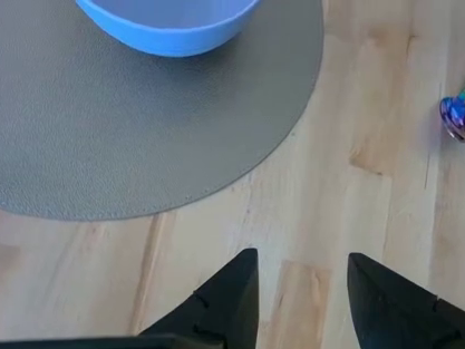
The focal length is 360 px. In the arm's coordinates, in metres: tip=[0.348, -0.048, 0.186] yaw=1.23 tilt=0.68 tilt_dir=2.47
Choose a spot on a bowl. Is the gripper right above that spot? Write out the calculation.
Bowl: pixel (191, 34)
Going straight down, the gripper lands at: (229, 292)
Gap right in the image ≈ -0.041 m
Gap up in the image ≈ 0.153 m
Image right, in the arm's axes = (cos(yaw), sin(yaw)) = (cos(1.23), sin(1.23)) = (0.334, 0.942)
Image up, in the arm's axes = (-sin(yaw), cos(yaw)) = (-0.942, 0.334)
Move = gap right · image right + gap up · image up = -0.041 · (0.334, 0.942) + 0.153 · (-0.942, 0.334) = (-0.158, 0.012) m
New position = tip + move = (0.348, -0.048) + (-0.158, 0.012) = (0.190, -0.036) m
Distance to move = √((-0.158)² + 0.012²) = 0.158 m
Lined up (within 0.02 m)? 0.158 ≥ 0.02, so no
